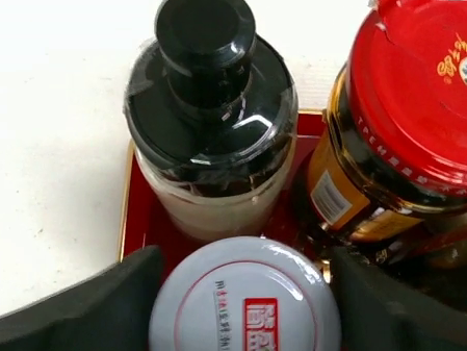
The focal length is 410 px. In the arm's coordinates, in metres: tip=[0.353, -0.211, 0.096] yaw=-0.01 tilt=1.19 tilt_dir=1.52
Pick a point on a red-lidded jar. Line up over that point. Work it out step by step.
Red-lidded jar: at (453, 105)
Going straight down, the gripper lands at: (244, 256)
Error right in the picture ≈ 0.051 m
Error up in the picture ≈ 0.030 m
Picture right, in the arm's axes = (cos(yaw), sin(yaw)) = (cos(-0.01), sin(-0.01)) = (1.000, -0.010)
Picture up, in the arm's axes = (-sin(yaw), cos(yaw)) = (0.010, 1.000)
Move = error right × picture right + error up × picture up = 0.051 × (1.000, -0.010) + 0.030 × (0.010, 1.000) = (0.051, 0.029) m
Goal = tip + move = (0.353, -0.211) + (0.051, 0.029) = (0.404, -0.182) m
Distance to move = √(0.051² + 0.029²) = 0.059 m
Lined up before the move (within 0.02 m)? 0.059 ≥ 0.02, so no
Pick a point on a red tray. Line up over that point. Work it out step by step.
Red tray: at (146, 223)
Going straight down, the gripper lands at: (244, 256)
Error right in the picture ≈ -0.051 m
Error up in the picture ≈ 0.032 m
Picture right, in the arm's axes = (cos(yaw), sin(yaw)) = (cos(-0.01), sin(-0.01)) = (1.000, -0.010)
Picture up, in the arm's axes = (-sin(yaw), cos(yaw)) = (0.010, 1.000)
Move = error right × picture right + error up × picture up = -0.051 × (1.000, -0.010) + 0.032 × (0.010, 1.000) = (-0.051, 0.033) m
Goal = tip + move = (0.353, -0.211) + (-0.051, 0.033) = (0.302, -0.178) m
Distance to move = √((-0.051)² + 0.033²) = 0.061 m
Lined up before the move (within 0.02 m)? 0.061 ≥ 0.02, so no
